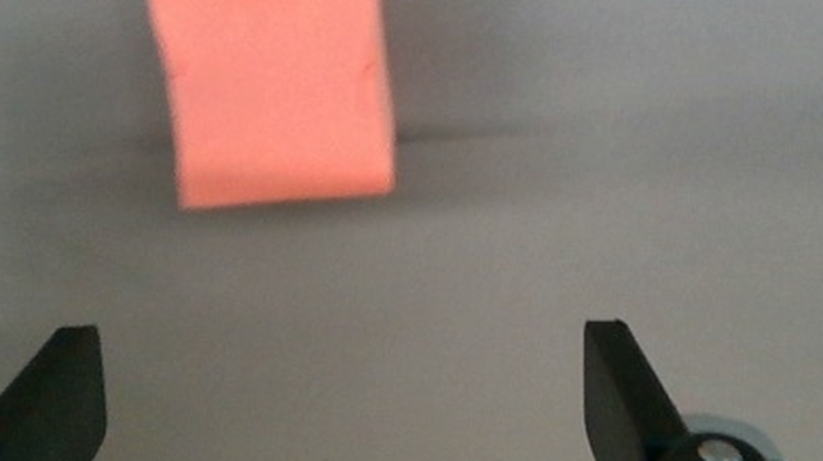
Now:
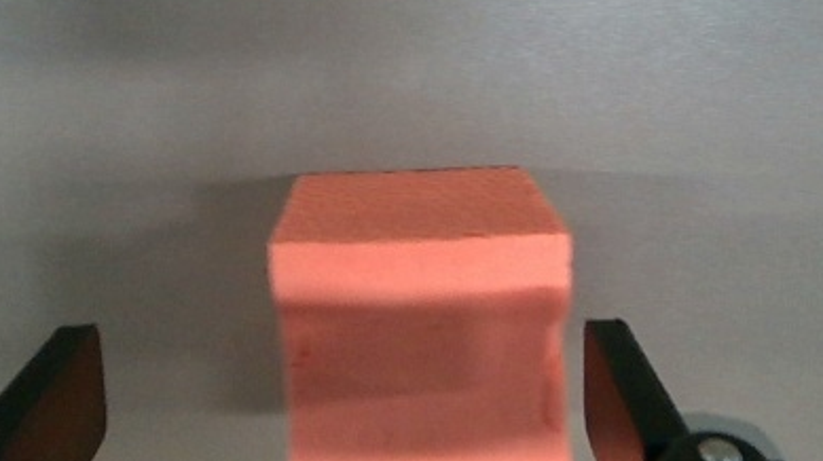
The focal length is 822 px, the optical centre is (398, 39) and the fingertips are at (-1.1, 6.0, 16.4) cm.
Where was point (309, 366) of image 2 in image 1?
[189, 80]
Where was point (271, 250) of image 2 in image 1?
out of view
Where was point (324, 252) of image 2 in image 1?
out of view
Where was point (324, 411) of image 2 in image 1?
[202, 112]
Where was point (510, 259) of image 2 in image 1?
out of view
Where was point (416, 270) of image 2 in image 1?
out of view
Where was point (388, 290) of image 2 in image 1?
[238, 19]
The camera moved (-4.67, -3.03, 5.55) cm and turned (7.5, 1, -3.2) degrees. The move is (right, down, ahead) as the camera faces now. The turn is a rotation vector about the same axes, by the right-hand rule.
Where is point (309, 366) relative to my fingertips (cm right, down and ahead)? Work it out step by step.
Same point in image 1: (189, 80)
Lens distortion: small
Corrected for the turn = (189, 80) rotated by (-7.5, -1, 3.2) degrees = (165, 177)
Disparity in y = 177 - 366 = -189 px
Pixels from centre = 177 - 39 = 138 px
Depth = (focal length × move down - pixels from centre × move ahead) / disparity = (822 × (-3.03) - 138 × 5.55) / (-189) = (-2490.66 - 765.9) / (-189) = -3256.56 / (-189) = 17.2 cm
Right of the camera = (x - centre x) × depth / focal length = (309 - 398) × 17.2 / 822 = -1.9 cm
Down from the camera = (y - centre y) × depth / focal length = (366 - 39) × 17.2 / 822 = 6.8 cm
From the fingertips = (right, down, depth) - fingertips = (-1.9, 6.8, 17.2) - (-1.1, 6.0, 16.4) = (-0.8, 0.8, 0.8) cm
Between the fingers? maybe
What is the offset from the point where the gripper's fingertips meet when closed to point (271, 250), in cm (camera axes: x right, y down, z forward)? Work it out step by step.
Same point in image 1: out of view, so can't triangulate
Depth ≈ 16.3 cm
Right of the camera = (x - centre x) × depth / focal length = (271 - 398) × 16.3 / 822 = -2.5 cm
Down from the camera = (y - centre y) × depth / focal length = (250 - 39) × 16.3 / 822 = 4.2 cm
From the fingertips = (right, down, depth) - fingertips = (-2.5, 4.2, 16.3) - (-1.1, 6.0, 16.4) = (-1.4, -1.8, -0.1) cm
Between the fingers? maybe
